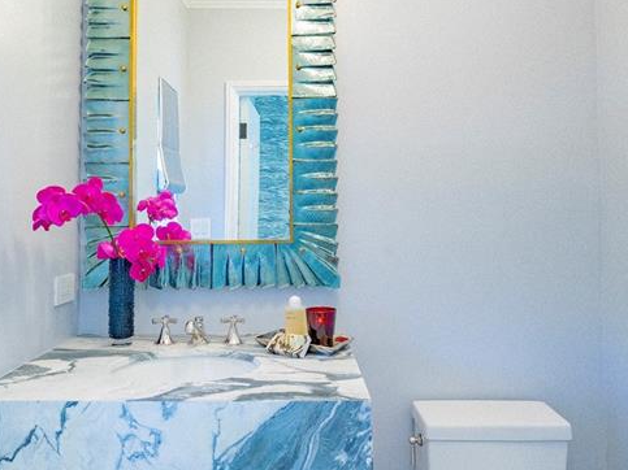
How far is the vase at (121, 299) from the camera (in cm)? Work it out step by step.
Endpoints: (121, 258), (121, 342)
Physical span ≈ 25.5 cm
Apparent span = 342 − 258 = 84 px
Focal length ≈ 520 px
Distance = focal length × physical span ÷ apparent span = 520 × 25.5 ÷ 84 = 157.9 cm
